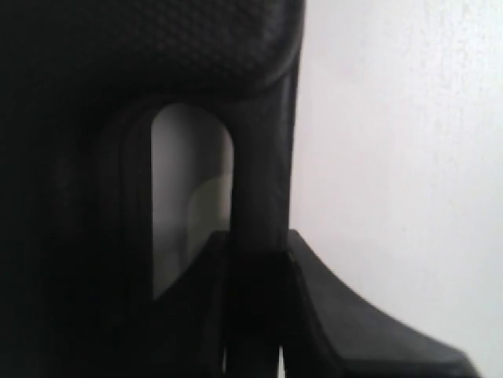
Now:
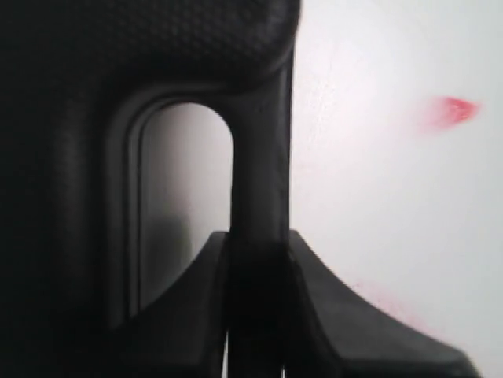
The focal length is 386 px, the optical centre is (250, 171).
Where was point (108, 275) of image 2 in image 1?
moved
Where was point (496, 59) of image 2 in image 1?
out of view
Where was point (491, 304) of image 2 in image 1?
out of view
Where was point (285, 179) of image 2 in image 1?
moved
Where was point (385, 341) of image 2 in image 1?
on the gripper
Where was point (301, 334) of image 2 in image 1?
on the gripper
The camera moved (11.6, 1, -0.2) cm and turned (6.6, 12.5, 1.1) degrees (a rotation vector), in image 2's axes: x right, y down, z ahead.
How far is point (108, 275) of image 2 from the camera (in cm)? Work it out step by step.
In image 1: it moved, so can't triangulate
Depth by eye ≈ 7.8 cm
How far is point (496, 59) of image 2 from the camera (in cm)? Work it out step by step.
In image 1: out of view, so can't triangulate
Depth by eye ≈ 16.9 cm
